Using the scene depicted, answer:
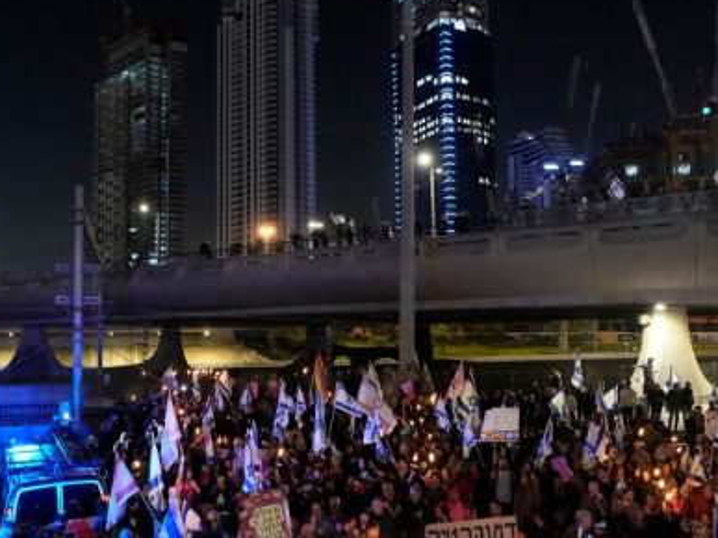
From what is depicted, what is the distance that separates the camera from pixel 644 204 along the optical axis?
91.8ft

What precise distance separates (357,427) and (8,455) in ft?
27.8

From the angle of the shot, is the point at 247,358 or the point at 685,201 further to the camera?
the point at 247,358

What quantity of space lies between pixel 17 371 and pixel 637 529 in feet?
122

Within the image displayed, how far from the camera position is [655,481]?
1302 centimetres

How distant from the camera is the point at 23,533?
11.0m

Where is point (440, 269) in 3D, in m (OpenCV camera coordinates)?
(3.61, 0.06, 32.94)

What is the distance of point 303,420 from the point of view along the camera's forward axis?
806 inches

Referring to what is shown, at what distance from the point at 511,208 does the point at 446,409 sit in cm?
1639

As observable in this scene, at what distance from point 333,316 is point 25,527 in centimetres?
3019

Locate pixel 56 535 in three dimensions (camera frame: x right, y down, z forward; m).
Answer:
(-4.15, 3.66, 10.16)

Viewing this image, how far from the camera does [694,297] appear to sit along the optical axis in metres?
28.6

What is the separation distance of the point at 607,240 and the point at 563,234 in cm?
173

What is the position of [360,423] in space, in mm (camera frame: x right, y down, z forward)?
(55, 4246, 20233)

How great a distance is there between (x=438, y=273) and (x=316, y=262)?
6.38m

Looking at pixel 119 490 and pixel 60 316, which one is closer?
pixel 119 490

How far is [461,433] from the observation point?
1706cm

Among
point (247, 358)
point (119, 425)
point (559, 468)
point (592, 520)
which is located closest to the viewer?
point (592, 520)

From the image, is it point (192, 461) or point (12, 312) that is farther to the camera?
point (12, 312)

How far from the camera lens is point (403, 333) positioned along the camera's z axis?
26.4 metres

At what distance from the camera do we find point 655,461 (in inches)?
539

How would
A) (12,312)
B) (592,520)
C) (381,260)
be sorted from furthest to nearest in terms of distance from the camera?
(12,312)
(381,260)
(592,520)

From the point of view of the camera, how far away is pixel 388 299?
36.4 meters
